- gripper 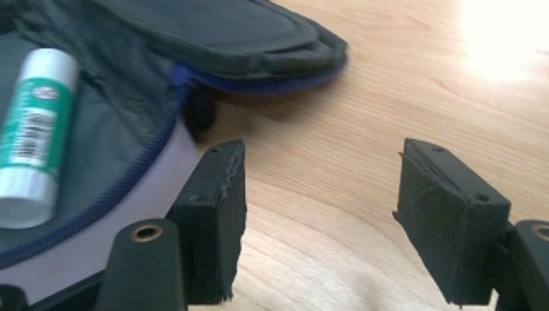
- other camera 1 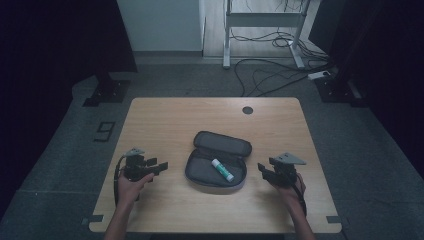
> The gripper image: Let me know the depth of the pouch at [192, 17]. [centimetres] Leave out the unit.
19.7
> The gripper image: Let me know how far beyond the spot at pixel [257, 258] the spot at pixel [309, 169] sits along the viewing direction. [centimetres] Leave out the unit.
2.3
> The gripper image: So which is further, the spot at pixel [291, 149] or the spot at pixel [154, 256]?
spot at pixel [291, 149]
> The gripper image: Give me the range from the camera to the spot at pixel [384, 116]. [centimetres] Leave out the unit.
18.8
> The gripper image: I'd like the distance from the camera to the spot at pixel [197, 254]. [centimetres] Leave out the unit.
7.3
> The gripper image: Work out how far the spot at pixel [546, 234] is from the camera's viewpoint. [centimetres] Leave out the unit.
6.4
